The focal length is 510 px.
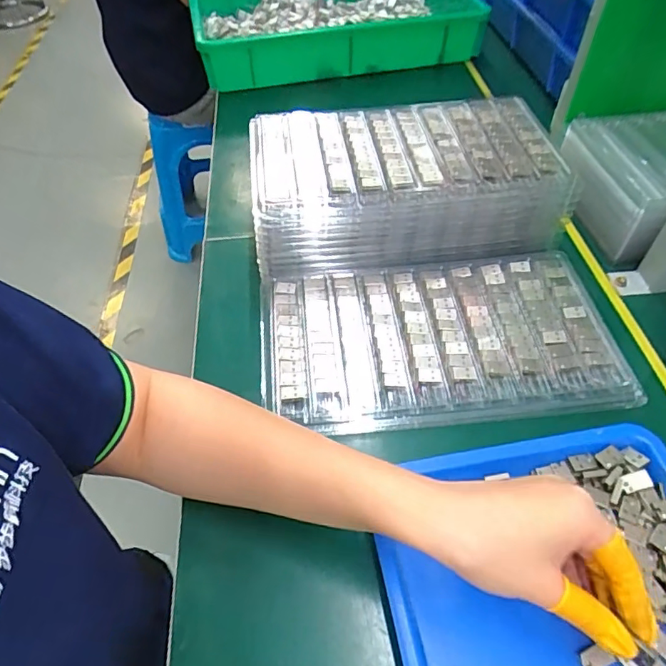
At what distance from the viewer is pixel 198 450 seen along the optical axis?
12.61 inches

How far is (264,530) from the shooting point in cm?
34.7

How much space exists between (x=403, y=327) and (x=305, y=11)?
2.295ft

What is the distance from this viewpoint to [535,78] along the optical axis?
808 millimetres

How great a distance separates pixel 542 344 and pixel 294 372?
209 millimetres

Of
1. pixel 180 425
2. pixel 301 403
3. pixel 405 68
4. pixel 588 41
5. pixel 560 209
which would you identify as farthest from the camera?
pixel 405 68

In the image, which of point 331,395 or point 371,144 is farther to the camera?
point 371,144

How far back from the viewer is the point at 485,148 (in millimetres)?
487

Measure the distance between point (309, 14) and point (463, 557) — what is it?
0.895m

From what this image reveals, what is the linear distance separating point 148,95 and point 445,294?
1.066 m

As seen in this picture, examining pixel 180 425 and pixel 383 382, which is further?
pixel 383 382

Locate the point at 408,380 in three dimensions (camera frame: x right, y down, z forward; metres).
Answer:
(0.061, 0.038, 0.412)

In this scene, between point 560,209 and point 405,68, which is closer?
point 560,209

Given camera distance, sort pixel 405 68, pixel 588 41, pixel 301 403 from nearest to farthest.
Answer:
pixel 301 403, pixel 588 41, pixel 405 68

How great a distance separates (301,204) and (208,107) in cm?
91.3

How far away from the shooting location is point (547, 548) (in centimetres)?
25.4

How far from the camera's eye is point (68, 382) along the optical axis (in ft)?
0.873

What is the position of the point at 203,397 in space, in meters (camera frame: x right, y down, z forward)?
(-0.087, 0.043, 0.342)

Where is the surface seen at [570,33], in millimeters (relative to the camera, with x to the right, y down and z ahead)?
(308, -387, 658)

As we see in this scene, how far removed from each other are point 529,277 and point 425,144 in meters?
0.164

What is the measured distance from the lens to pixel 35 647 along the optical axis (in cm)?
20.0

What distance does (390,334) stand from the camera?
44.2cm

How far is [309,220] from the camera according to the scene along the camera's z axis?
0.451 meters
